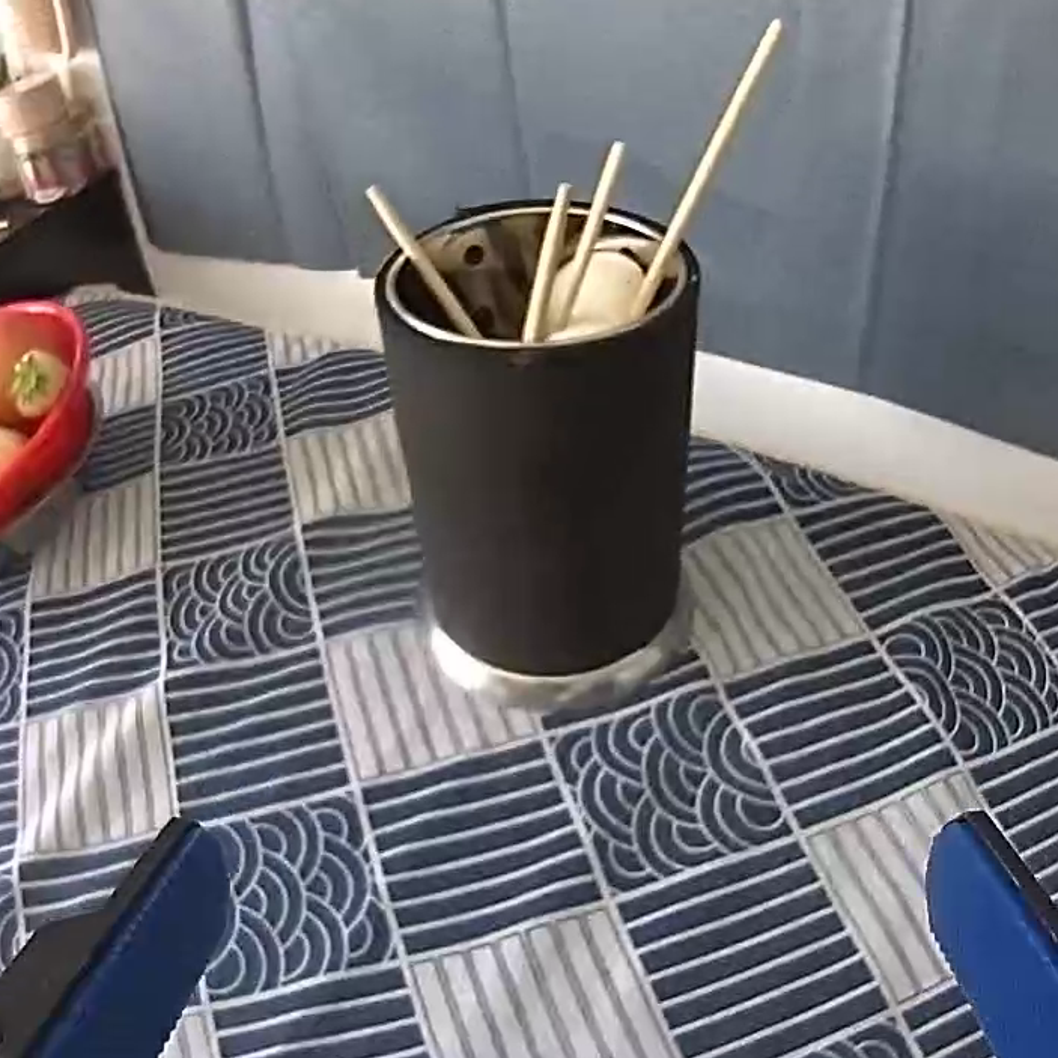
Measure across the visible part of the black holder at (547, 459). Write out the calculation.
Actual span ≈ 9.4 cm
Edges: (408, 469), (683, 462)
Span in the image = √((683 − 408)² + (469 − 462)²) = 275 px
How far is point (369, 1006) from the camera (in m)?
0.282
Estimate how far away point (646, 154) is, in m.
0.442
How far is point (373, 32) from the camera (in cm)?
45.7
